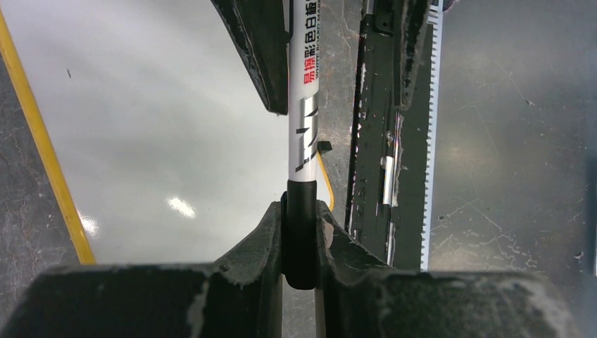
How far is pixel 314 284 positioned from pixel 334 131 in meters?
0.334

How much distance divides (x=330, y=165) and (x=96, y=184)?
0.291 meters

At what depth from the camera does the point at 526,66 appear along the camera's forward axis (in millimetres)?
514

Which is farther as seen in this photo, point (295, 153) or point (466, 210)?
point (466, 210)

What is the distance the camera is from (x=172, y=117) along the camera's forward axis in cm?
24.4

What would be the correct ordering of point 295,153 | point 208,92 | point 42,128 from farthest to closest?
point 208,92 → point 42,128 → point 295,153

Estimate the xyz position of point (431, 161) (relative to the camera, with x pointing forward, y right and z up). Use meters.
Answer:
(0.459, 0.193, 0.013)

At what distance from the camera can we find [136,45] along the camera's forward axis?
235 millimetres

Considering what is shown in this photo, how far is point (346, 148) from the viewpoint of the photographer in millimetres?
433

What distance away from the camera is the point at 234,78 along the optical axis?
31.4 centimetres

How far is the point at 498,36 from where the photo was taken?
1.655 ft

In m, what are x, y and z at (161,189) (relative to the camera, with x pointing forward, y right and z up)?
(0.219, -0.103, -0.014)

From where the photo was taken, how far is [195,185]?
24.3 centimetres

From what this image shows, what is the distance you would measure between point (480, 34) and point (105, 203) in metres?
0.571

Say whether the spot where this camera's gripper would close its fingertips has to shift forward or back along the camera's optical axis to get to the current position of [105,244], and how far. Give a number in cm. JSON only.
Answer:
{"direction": "forward", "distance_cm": 3.2}

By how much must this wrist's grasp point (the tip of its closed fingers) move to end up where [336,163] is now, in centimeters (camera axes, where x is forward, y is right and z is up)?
(27.9, 4.9, 2.8)

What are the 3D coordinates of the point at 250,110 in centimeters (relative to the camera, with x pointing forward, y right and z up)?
(32.0, -5.6, 6.3)

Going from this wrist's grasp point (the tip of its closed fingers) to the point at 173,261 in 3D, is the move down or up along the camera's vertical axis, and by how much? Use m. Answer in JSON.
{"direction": "down", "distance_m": 0.045}

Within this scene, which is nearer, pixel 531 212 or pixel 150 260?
pixel 150 260

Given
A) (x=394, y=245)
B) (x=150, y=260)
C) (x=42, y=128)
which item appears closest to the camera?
(x=42, y=128)

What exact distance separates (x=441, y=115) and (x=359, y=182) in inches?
6.80

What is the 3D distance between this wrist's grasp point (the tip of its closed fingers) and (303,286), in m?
0.044

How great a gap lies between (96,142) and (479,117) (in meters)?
0.510

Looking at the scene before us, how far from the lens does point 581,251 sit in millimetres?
512

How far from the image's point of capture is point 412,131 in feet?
1.493

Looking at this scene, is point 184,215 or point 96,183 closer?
point 96,183

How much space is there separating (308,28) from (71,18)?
0.196 meters
